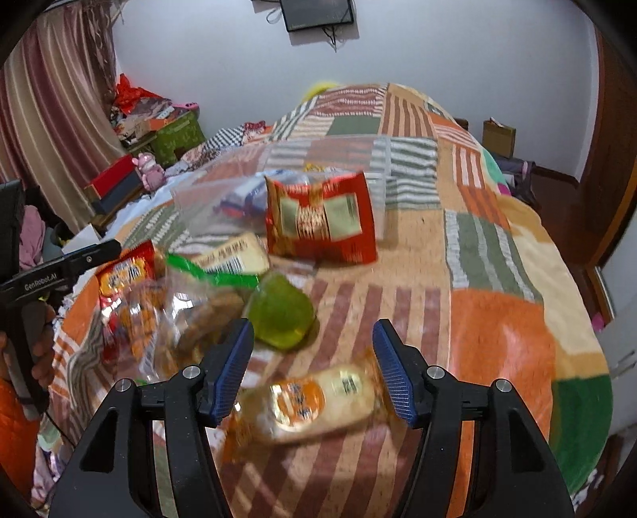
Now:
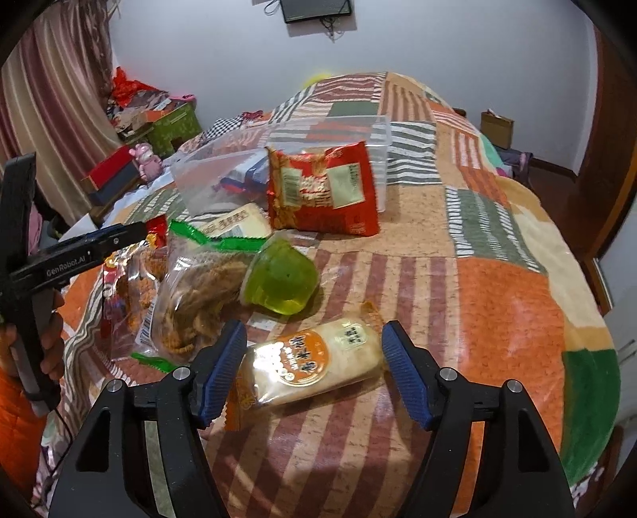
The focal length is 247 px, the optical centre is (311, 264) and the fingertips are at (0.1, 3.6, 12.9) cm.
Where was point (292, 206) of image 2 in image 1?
[290, 236]
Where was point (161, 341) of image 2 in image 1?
[163, 372]
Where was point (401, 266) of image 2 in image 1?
[396, 298]
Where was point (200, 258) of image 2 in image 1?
[197, 294]
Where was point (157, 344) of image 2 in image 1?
[158, 374]
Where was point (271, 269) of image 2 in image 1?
[268, 304]
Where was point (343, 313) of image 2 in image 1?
[337, 348]
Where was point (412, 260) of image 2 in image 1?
[408, 292]
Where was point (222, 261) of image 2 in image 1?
[219, 297]
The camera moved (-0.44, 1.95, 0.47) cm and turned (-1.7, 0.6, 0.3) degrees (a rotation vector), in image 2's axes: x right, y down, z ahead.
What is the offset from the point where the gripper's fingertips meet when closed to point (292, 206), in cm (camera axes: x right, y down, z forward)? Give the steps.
Match in image 1: (290, 236)
Lens distortion: small
With the camera's turn undone = (290, 236) rotated by (1.7, -0.6, -0.3) degrees = (287, 229)
Disparity in y = 229 - 206 = 23 px
Pixels from centre = 229 - 264 = -35 px
Depth = (focal length × move down - pixels from centre × move ahead) / disparity = (247 × 1.95 - (-35) × 0.47) / 23 = (481.65 - (-16.45)) / 23 = 498.1 / 23 = 21.7 cm
Right of the camera = (x - centre x) × depth / focal length = (292 - 311) × 21.7 / 247 = -1.7 cm
Down from the camera = (y - centre y) × depth / focal length = (206 - 264) × 21.7 / 247 = -5.1 cm
From the fingertips = (right, down, depth) - fingertips = (-1.7, -5.1, 21.7) - (0.1, 3.6, 12.9) = (-1.8, -8.7, 8.8) cm
Is that point where the fingertips would close? no
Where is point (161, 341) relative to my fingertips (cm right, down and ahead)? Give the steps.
Match in image 1: (163, 372)
Lens distortion: too large to triangulate
Depth by eye ≈ 12.5 cm
Right of the camera ≈ -9.1 cm
Down from the camera ≈ 4.7 cm
From the fingertips = (right, down, depth) - fingertips = (-9.1, 4.7, 12.5) - (0.1, 3.6, 12.9) = (-9.2, 1.1, -0.4) cm
Is that point where the fingertips would close? no
